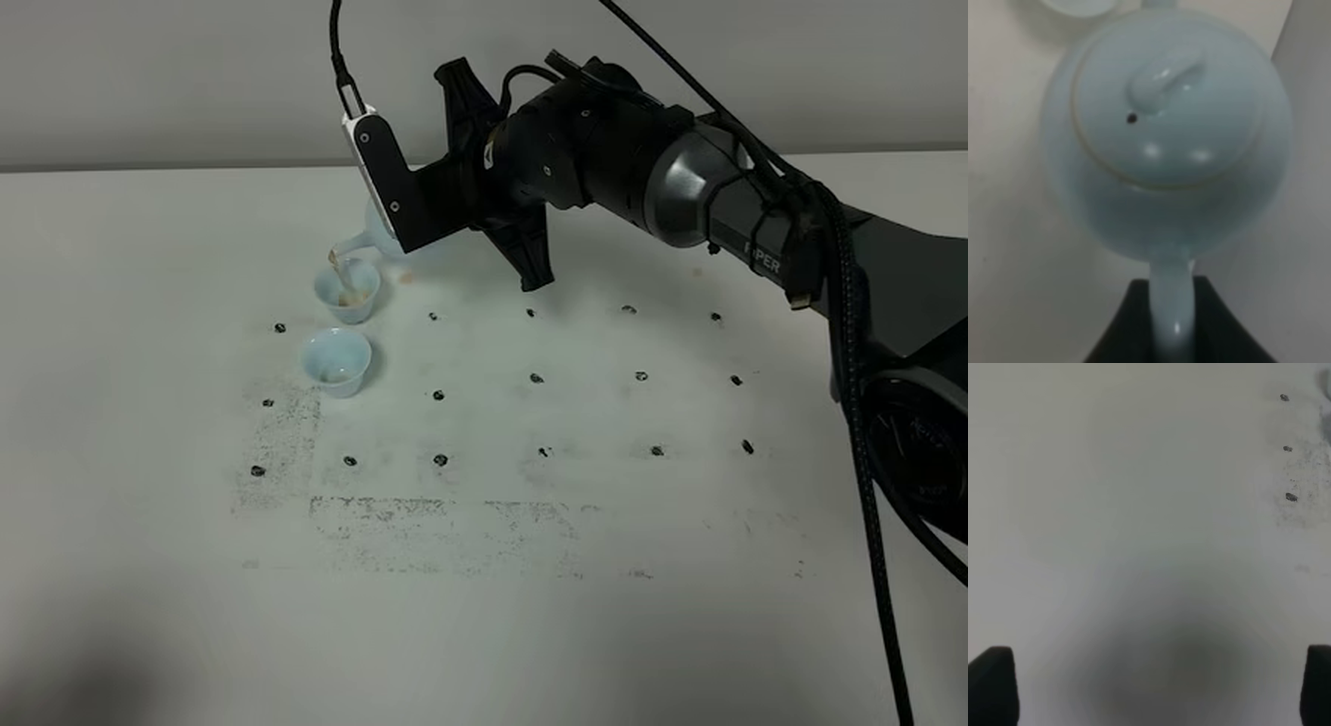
In the comparison between the surface at x=1289, y=280 and the surface at x=1019, y=279, the closer to the camera is the surface at x=1019, y=279.
The depth at the surface at x=1298, y=213 is 31 centimetres.
Seen from the camera, the surface at x=1305, y=345 lies at a depth of 29 centimetres.
Measured from the camera, the closer of the surface at x=1032, y=87 and the surface at x=1281, y=302 is the surface at x=1032, y=87.
The surface at x=1317, y=121 sits 31 centimetres from the camera.
The distance separating the surface at x=1019, y=279 and the surface at x=1281, y=302 is roughly 17 centimetres.
